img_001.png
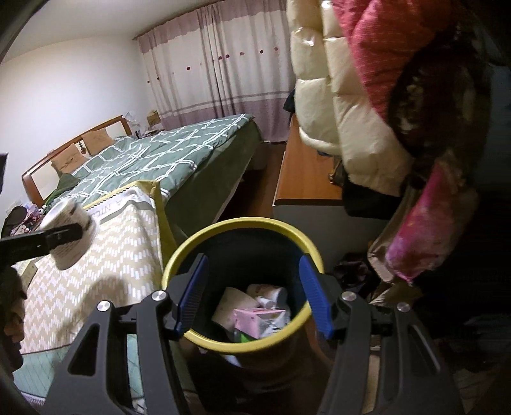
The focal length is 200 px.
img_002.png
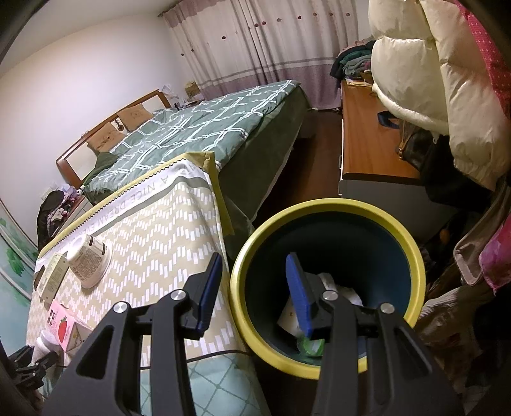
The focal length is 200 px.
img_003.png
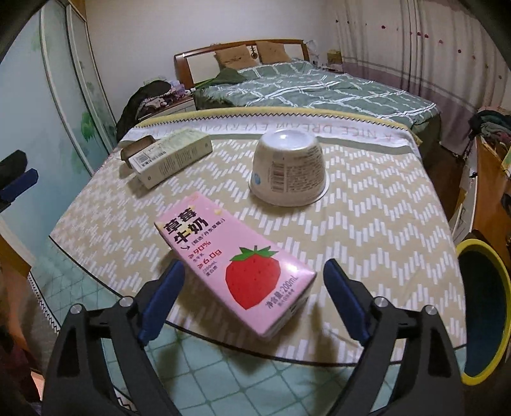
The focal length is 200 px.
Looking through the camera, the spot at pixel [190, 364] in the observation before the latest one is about 12 centimetres away.
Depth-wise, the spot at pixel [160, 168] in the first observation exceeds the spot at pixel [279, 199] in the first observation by 40 centimetres.
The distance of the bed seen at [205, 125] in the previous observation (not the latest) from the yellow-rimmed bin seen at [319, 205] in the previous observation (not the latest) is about 122 centimetres.
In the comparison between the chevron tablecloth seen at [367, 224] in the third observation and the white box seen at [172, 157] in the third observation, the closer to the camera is the chevron tablecloth.
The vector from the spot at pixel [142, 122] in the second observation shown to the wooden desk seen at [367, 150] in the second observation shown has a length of 264 centimetres.
